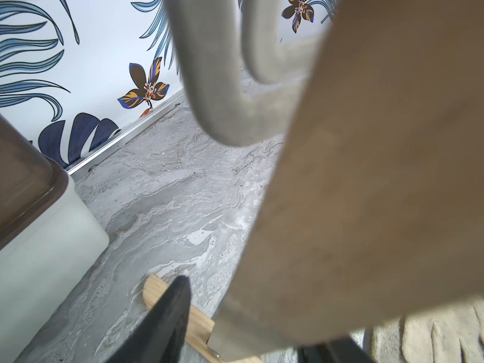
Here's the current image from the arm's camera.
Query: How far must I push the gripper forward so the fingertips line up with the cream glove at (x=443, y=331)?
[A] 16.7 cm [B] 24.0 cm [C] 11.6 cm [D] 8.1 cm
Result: [D]
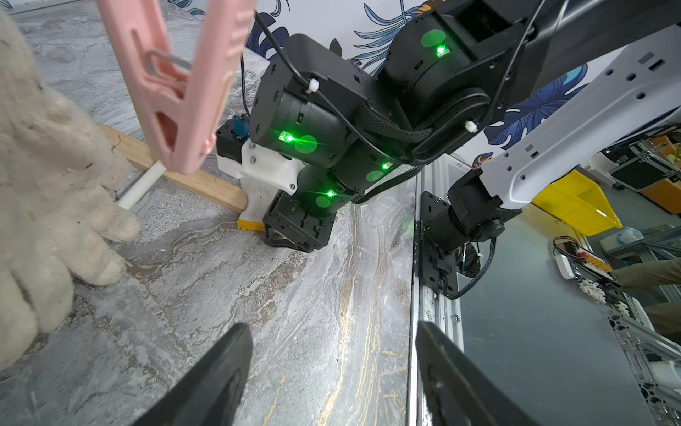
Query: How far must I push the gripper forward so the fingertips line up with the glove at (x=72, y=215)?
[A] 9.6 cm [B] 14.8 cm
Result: [A]
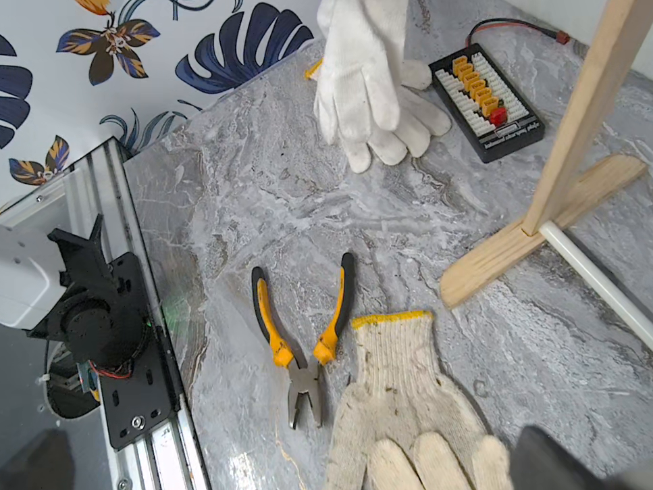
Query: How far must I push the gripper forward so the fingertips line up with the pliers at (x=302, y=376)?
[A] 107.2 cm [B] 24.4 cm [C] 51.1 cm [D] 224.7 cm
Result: [B]
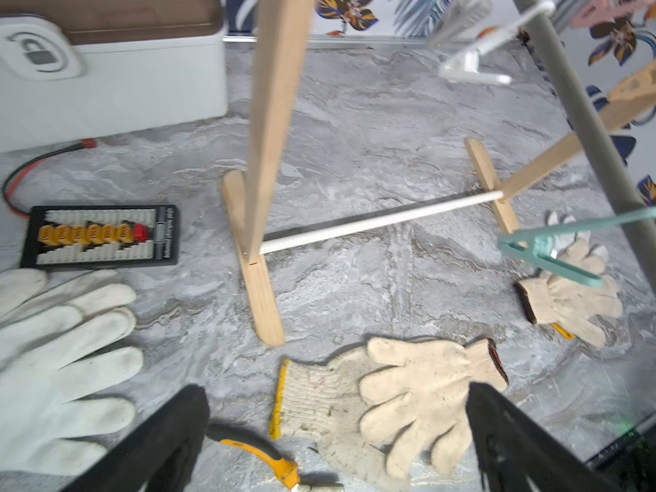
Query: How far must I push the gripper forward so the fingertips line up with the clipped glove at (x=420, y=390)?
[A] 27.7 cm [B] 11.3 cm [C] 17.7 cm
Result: [C]
